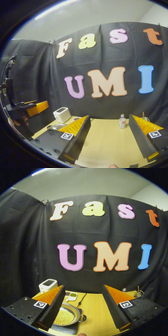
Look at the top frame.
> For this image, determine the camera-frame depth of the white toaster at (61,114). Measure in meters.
about 0.84 m
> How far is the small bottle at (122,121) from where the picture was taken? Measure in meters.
about 0.50 m
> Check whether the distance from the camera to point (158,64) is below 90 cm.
yes
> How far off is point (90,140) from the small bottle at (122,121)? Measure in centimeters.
about 35 cm
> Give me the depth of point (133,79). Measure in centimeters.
about 57 cm
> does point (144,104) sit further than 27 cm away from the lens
yes
